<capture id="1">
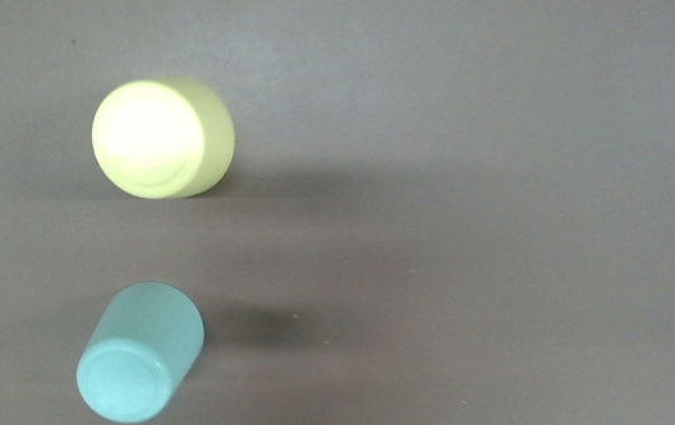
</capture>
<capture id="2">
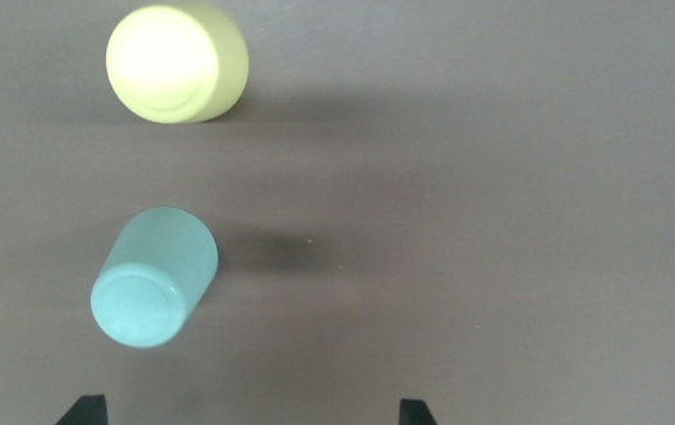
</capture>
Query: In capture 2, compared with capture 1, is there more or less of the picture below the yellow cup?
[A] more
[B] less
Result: A
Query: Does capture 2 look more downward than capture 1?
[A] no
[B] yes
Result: B
